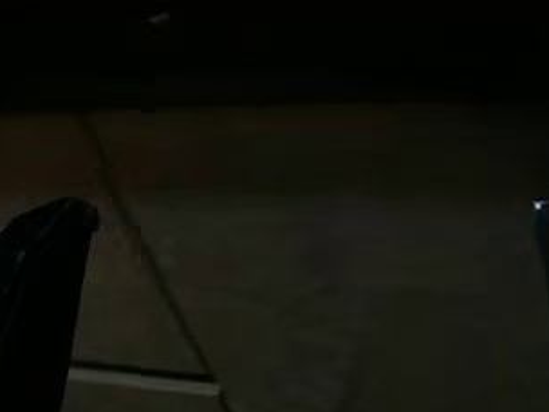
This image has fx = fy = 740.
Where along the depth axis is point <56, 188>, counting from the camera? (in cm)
Approximately 28.4 centimetres.

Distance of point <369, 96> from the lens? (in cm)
Approximately 19.2 centimetres.

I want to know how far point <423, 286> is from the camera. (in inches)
Approximately 10.7 inches.

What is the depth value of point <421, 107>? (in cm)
Approximately 20.9 centimetres.

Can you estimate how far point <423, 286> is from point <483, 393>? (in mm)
Approximately 75 millimetres.

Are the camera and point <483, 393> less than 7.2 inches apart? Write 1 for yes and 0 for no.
0

